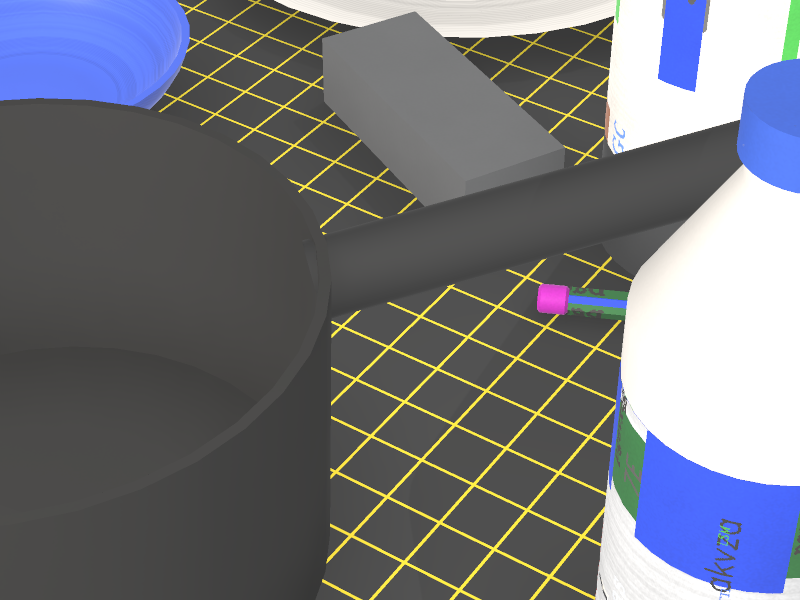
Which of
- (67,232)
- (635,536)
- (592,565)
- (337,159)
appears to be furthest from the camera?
(337,159)

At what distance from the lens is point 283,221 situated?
0.503 meters

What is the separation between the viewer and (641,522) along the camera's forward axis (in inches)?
16.39

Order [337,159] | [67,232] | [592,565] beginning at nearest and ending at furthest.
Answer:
[592,565], [67,232], [337,159]

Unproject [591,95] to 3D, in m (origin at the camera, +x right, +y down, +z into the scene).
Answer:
(0.074, -0.079, 0.702)

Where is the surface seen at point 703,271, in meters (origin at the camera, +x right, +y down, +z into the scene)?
(0.063, -0.006, 0.380)

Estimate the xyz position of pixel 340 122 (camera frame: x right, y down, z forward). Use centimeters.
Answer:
(-2.2, -6.7, 68.8)

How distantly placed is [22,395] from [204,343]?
59 mm

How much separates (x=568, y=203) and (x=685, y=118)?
10.7 centimetres

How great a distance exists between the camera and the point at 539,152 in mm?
625

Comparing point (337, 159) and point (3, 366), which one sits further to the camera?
point (337, 159)

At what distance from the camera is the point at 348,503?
1.759ft

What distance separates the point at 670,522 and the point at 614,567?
3.5 centimetres

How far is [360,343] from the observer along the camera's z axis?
23.26 inches

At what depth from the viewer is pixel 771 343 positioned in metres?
0.373

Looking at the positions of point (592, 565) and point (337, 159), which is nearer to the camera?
point (592, 565)

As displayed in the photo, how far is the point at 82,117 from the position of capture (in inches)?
20.82

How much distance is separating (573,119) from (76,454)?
0.245 meters

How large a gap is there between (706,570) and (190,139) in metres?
0.200

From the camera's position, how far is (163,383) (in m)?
0.570

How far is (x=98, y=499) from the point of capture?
1.332ft

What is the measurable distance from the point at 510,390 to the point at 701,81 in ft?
0.369

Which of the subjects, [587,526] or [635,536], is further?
[587,526]
